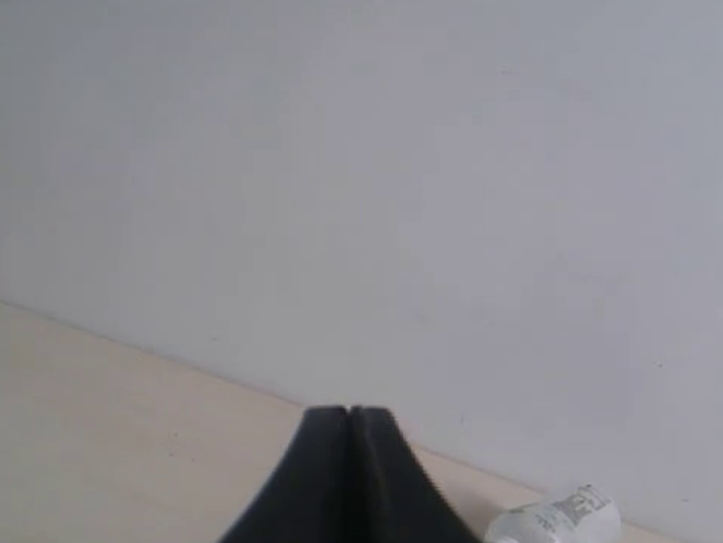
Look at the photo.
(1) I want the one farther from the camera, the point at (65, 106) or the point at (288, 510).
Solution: The point at (65, 106).
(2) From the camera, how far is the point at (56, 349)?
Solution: About 64.2 centimetres.
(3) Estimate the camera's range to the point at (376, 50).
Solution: About 61.7 centimetres.
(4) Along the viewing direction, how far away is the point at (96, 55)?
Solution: About 61.3 centimetres.
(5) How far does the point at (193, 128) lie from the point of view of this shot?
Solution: About 63.5 centimetres.
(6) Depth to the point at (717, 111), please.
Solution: About 64.4 centimetres.
